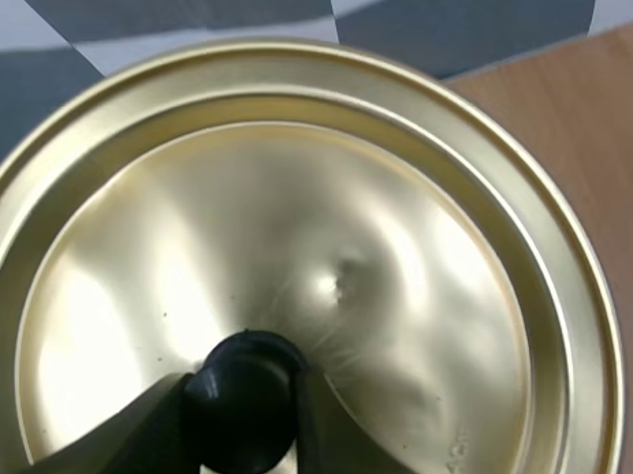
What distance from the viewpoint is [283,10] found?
309 mm

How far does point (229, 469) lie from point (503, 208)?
0.316 feet

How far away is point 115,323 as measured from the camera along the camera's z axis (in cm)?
15.5

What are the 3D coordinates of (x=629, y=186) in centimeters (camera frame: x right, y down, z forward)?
(16.1, -2.6, 27.6)

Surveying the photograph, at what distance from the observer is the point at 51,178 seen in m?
0.151

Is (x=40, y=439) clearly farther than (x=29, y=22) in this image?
No

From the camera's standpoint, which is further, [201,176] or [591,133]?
[591,133]

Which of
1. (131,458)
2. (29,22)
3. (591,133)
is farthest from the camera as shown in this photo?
(29,22)

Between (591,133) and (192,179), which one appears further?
(591,133)

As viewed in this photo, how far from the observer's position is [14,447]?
149 mm

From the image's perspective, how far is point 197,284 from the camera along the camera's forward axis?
15.5 centimetres

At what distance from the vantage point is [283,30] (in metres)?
0.324

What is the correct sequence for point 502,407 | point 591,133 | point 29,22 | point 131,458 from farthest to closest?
point 29,22 → point 591,133 → point 502,407 → point 131,458

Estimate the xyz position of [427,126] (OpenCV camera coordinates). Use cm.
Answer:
(3.0, -3.0, 14.8)

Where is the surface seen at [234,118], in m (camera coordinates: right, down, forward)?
(-0.024, -0.035, 0.156)

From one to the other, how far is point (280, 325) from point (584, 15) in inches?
11.53

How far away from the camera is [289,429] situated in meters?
0.112

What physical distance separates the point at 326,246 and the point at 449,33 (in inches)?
9.40

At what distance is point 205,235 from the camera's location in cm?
15.6

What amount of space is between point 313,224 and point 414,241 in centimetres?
2.9

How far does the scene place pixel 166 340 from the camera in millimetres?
154

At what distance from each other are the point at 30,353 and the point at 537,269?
147mm

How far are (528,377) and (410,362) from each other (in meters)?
0.032
